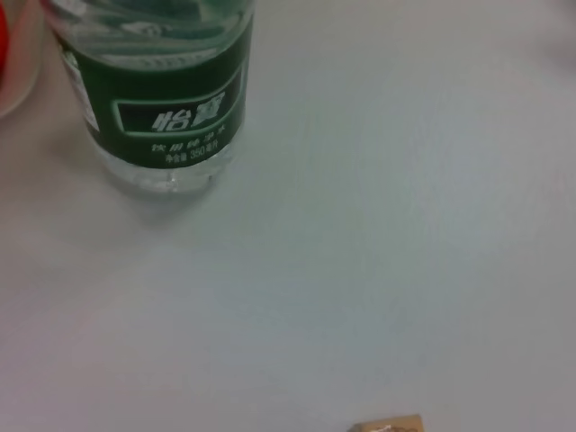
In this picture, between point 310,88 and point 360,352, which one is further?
point 310,88

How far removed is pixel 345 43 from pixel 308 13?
24mm

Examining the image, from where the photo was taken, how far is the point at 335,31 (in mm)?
265

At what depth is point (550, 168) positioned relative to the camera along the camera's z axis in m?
0.247

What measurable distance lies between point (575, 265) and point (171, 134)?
17.2cm

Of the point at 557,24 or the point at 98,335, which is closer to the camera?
the point at 98,335

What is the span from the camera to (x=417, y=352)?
20.7 cm

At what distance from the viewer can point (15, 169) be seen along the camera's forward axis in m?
0.217

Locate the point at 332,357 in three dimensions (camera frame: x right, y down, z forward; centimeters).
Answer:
(1.9, 5.1, 20.2)

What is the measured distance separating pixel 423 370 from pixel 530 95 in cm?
14.4

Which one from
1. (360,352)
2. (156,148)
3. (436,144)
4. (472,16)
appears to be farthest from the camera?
(472,16)

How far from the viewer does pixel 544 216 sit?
237mm

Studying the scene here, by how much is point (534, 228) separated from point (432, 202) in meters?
0.044

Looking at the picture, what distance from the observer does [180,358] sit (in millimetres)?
196

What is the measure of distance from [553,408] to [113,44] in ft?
0.636

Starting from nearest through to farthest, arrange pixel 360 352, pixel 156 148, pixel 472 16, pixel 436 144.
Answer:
1. pixel 156 148
2. pixel 360 352
3. pixel 436 144
4. pixel 472 16

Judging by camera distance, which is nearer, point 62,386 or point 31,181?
point 62,386

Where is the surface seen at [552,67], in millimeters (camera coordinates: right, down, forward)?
(132, -74, 271)

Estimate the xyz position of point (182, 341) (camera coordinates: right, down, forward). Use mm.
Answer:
(-36, 45, 199)

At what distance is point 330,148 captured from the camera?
0.784ft

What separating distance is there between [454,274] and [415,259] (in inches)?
0.66

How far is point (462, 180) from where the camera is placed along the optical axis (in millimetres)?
240

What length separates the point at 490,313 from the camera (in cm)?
21.6
